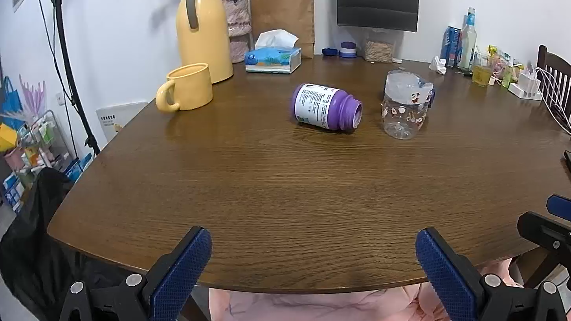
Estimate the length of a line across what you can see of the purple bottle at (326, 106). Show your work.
Real size ~ 5.9 cm
Edge pixels: (321, 127), (331, 87)
Size in pixels = sqrt((331 - 321)**2 + (127 - 87)**2) = 41 px
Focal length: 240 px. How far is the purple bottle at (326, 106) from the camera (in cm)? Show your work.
Distance = focal length * real size / size in pixels = 240 * 5.9 / 41 = 34.5 cm
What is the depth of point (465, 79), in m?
0.683
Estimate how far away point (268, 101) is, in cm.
46.5
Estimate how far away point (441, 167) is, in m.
0.304
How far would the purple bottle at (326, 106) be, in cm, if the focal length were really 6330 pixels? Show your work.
Distance = focal length * real size / size in pixels = 6330 * 5.9 / 41 = 910.9 cm
